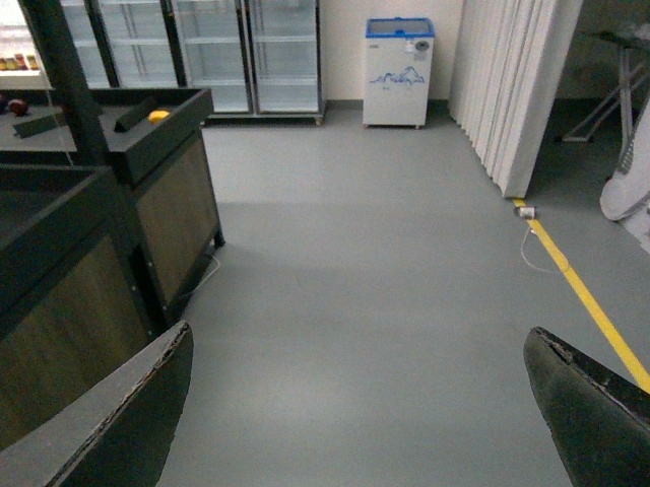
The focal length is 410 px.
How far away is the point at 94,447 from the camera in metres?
0.06

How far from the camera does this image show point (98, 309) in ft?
3.08

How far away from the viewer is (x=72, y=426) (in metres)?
0.07

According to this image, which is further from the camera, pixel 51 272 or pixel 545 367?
pixel 51 272

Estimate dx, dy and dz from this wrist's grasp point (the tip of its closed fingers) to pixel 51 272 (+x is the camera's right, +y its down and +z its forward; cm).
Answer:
(-54.8, 2.5, 69.0)

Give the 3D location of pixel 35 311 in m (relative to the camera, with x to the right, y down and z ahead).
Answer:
(-0.542, 0.119, 0.748)

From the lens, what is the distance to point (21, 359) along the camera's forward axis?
28.35 inches

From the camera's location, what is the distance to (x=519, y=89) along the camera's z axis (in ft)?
6.62

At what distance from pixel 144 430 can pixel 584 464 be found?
0.09 meters

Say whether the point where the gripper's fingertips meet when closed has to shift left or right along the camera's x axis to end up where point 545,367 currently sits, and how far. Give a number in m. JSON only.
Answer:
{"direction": "right", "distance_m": 0.042}

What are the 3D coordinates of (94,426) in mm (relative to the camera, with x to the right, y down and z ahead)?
(-37, 29, 65)

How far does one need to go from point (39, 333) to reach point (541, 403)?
0.90 m

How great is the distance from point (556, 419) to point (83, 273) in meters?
0.99

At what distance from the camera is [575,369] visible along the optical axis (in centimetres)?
8.2

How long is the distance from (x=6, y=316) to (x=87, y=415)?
0.81 m

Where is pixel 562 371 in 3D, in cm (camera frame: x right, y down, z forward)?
(5.0, 2.6, 8.5)

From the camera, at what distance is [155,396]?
8.0 centimetres

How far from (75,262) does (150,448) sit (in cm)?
92.9

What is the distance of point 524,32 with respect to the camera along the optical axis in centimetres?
198.1

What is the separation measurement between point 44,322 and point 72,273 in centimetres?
12.0

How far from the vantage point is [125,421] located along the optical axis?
71 millimetres
